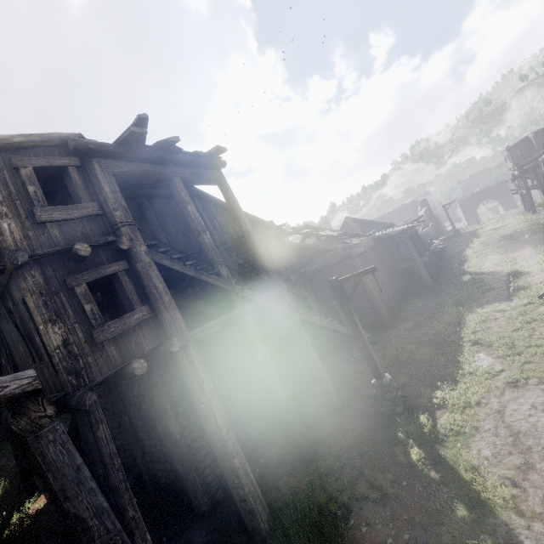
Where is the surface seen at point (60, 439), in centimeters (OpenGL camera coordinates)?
(-335, -265, -432)

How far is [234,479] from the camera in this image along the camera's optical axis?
6.35 meters

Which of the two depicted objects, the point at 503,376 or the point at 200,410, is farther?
the point at 503,376

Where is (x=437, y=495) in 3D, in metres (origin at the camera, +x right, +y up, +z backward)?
(3.42, -4.64, -5.63)

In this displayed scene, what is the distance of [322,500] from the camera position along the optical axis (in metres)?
6.60

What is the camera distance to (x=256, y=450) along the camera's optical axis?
31.4 ft

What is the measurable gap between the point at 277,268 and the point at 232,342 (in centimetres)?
526

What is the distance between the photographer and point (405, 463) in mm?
6727

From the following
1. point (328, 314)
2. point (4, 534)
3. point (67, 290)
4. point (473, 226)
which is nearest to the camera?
point (67, 290)

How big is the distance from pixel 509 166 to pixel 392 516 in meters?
50.5

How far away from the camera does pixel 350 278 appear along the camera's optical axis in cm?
852

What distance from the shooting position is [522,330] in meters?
10.1

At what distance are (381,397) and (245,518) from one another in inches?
198

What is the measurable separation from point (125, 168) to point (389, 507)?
1038cm

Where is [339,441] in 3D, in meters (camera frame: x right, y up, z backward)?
(2.14, -5.38, -8.63)

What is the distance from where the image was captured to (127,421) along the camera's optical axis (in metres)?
9.26

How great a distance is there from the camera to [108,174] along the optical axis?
7004mm

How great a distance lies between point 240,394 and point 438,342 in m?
8.97

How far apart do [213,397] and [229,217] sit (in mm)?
8929

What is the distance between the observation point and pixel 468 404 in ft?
25.3

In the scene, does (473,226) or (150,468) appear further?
(473,226)

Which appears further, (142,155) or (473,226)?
(473,226)

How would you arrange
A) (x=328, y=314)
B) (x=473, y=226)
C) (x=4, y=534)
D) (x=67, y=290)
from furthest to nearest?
(x=473, y=226), (x=328, y=314), (x=4, y=534), (x=67, y=290)
